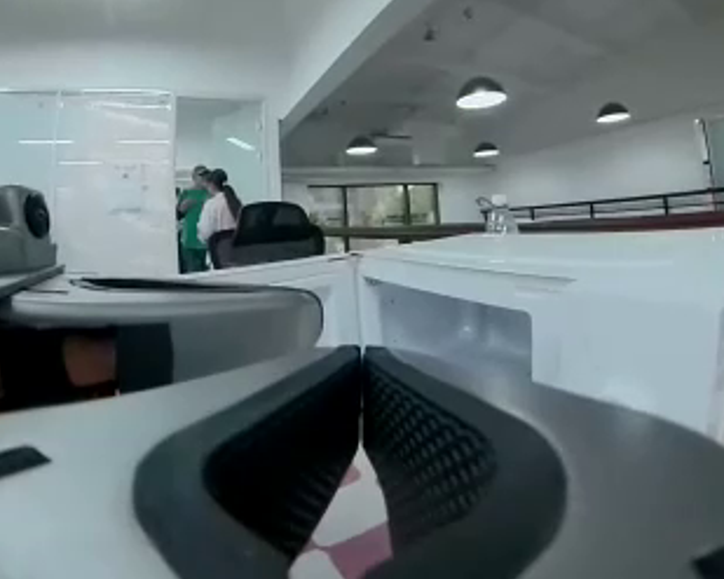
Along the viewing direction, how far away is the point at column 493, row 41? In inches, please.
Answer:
Its depth is about 128.7 in.
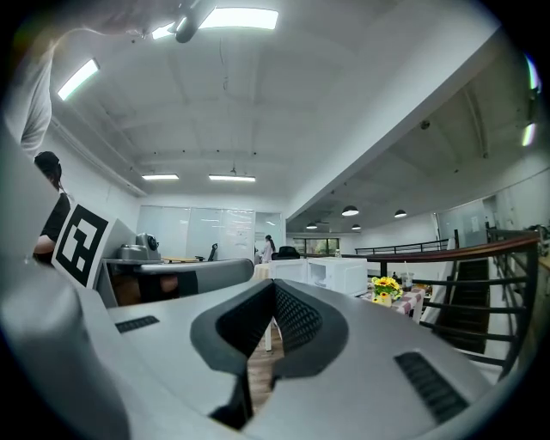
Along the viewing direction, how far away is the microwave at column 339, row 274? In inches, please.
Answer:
Its depth is about 28.4 in.
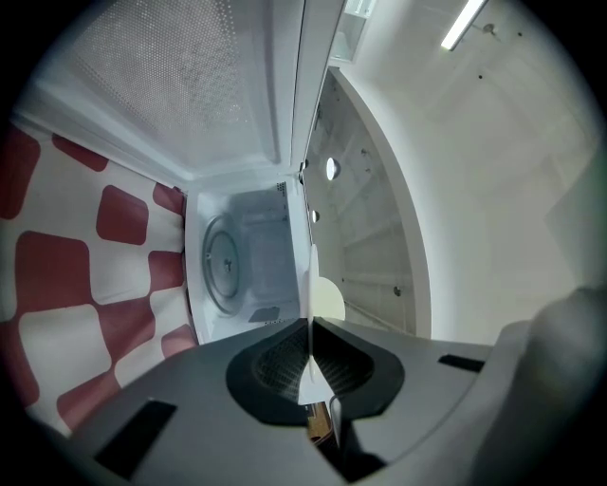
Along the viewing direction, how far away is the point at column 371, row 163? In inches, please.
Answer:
Its depth is about 115.1 in.
